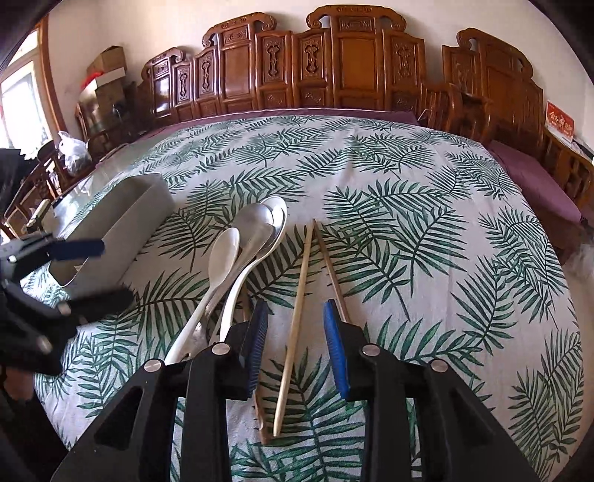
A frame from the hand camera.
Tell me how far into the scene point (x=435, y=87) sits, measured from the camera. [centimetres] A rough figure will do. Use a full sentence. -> The photo places point (x=435, y=87) at a depth of 57 centimeters.
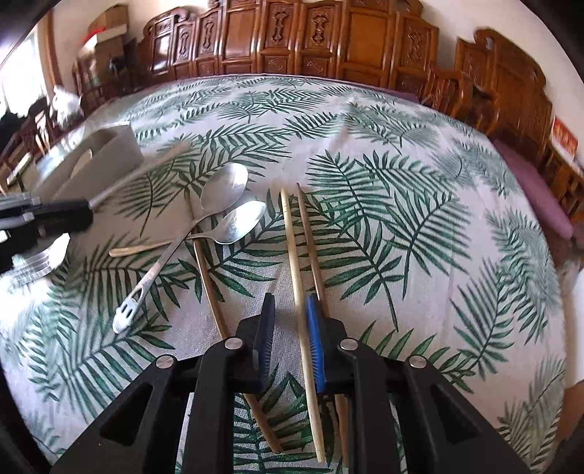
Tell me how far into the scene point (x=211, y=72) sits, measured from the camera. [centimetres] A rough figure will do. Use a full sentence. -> The photo places point (x=211, y=72) at a depth of 103 centimeters.
